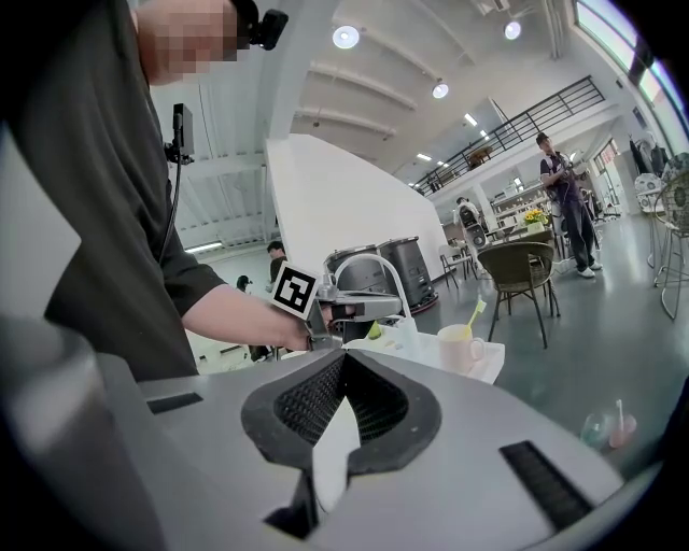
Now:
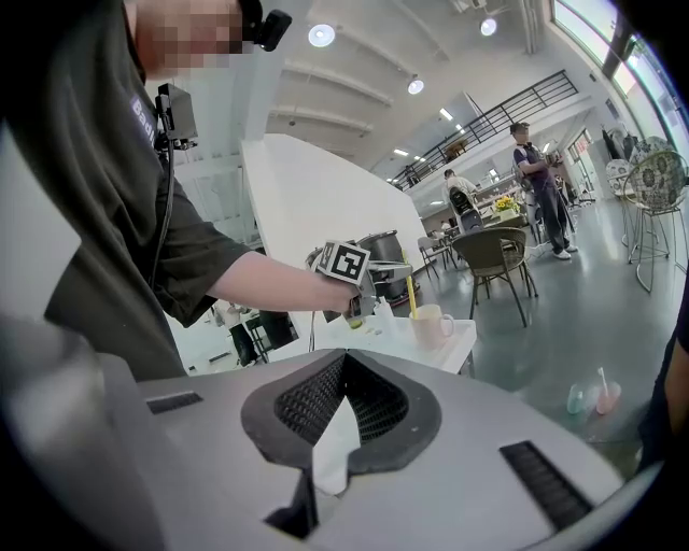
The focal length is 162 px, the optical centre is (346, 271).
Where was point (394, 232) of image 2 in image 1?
[415, 239]
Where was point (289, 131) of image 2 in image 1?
[313, 132]
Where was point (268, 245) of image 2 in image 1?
[288, 244]
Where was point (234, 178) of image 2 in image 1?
[257, 176]
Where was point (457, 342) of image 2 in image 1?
[485, 367]
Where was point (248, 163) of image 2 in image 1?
[271, 161]
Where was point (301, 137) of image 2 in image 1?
[325, 138]
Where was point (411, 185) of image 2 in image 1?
[434, 191]
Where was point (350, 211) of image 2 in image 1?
[371, 215]
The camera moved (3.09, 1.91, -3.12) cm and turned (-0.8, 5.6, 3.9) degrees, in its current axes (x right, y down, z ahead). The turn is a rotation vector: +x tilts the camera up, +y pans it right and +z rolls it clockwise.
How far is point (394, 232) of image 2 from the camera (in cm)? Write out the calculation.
Same point in image 1: (415, 239)
Lens distortion: small
With the camera's turn undone = (415, 239) rotated by (0.8, -5.6, -3.9) degrees = (395, 234)
Shift in y = 234 − 232 = 2 px, too small to triangulate
Depth ≈ 225.2 cm
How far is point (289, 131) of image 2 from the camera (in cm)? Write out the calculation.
Same point in image 1: (313, 132)
Lens distortion: too large to triangulate
Depth ≈ 380.4 cm
